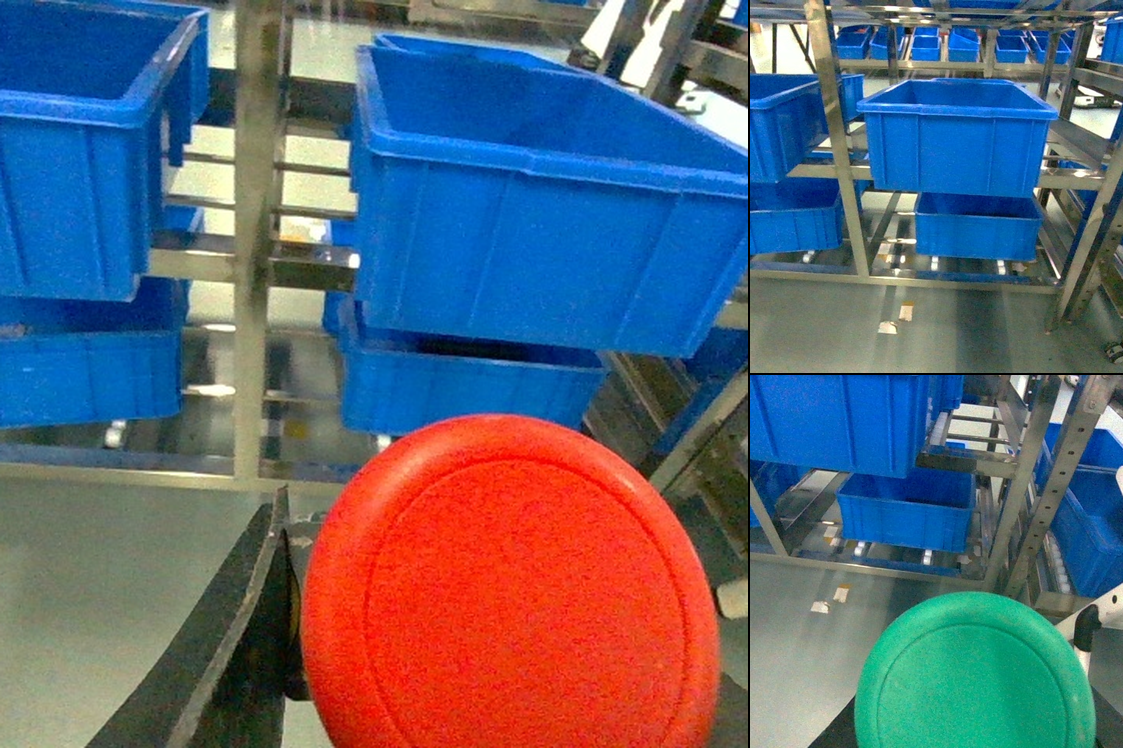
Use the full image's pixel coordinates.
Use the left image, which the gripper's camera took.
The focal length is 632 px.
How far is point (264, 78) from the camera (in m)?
0.546
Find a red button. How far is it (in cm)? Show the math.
Position in the image: (511, 585)
Edge pixels: (306, 580), (708, 580)
Size in pixels = 708 - 306 = 402 px
True size: about 4.1 cm
Depth = focal length * true size / size in pixels = 632 * 4.1 / 402 = 6.4 cm
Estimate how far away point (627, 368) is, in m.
1.297
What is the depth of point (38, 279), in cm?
53.0
